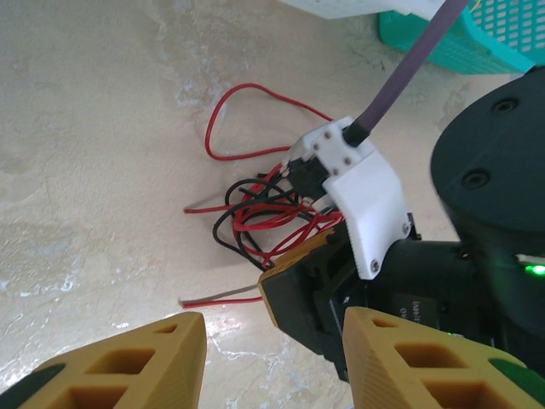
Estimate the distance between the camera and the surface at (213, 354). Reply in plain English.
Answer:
From the viewpoint of this photo, the surface at (213, 354) is 10.2 inches away.
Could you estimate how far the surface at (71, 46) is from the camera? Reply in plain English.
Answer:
The z-distance from the camera to the surface at (71, 46) is 7.9 inches.
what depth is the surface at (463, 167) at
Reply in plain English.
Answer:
The picture puts the surface at (463, 167) at a depth of 3.6 inches.
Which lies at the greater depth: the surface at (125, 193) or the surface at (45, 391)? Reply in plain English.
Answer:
Between the surface at (45, 391) and the surface at (125, 193), the one that lies farther from the camera is the surface at (125, 193).
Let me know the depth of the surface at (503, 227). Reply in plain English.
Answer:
The scene depth at the surface at (503, 227) is 3.0 inches.
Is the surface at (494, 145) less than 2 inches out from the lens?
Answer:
No
